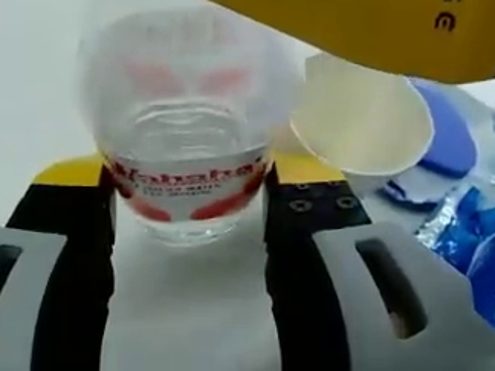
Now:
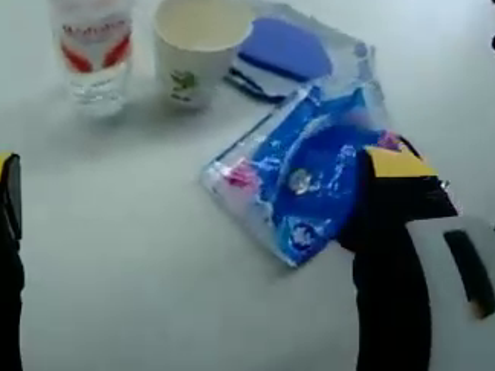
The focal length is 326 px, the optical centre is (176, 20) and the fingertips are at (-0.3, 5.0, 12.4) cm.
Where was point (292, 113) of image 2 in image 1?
[448, 227]
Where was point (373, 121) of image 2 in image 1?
out of view
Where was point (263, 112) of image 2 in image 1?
[413, 225]
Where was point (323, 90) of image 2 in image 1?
[482, 195]
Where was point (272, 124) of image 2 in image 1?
[428, 240]
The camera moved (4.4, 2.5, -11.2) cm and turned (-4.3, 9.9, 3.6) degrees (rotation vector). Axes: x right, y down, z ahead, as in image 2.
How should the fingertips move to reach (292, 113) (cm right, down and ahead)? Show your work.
In image 1: (448, 227)
Lens distortion: too large to triangulate
Depth by eye ≈ 25.3 cm
Right of the camera ≈ 9.7 cm
Down from the camera ≈ 7.8 cm
Offset = (right, down, depth) − fingertips = (9.7, 7.8, 25.3) − (-0.3, 5.0, 12.4) = (10.0, 2.8, 12.9) cm
Is that point where the fingertips would close? no
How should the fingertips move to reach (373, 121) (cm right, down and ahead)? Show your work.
In image 1: out of view, so can't triangulate
Depth by eye ≈ 21.5 cm
Right of the camera ≈ 15.6 cm
Down from the camera ≈ 8.0 cm
Offset = (right, down, depth) − fingertips = (15.6, 8.0, 21.5) − (-0.3, 5.0, 12.4) = (15.9, 3.0, 9.1) cm
Is that point where the fingertips would close? no
